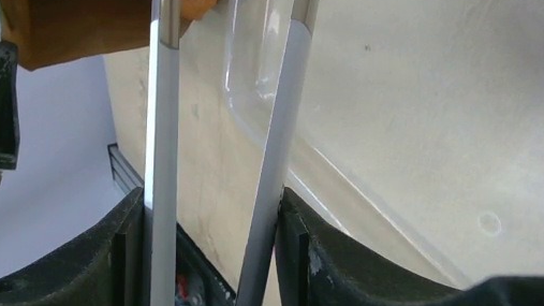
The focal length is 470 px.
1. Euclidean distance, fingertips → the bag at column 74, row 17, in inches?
Roughly 10.4 in
